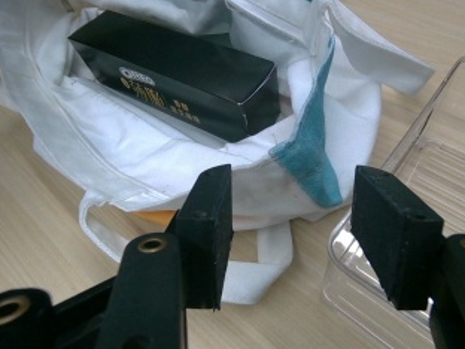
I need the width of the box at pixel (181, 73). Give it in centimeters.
roughly 6.8 centimeters
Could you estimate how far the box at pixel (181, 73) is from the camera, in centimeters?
roughly 23.8 centimeters
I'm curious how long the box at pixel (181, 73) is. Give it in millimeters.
roughly 196 millimeters
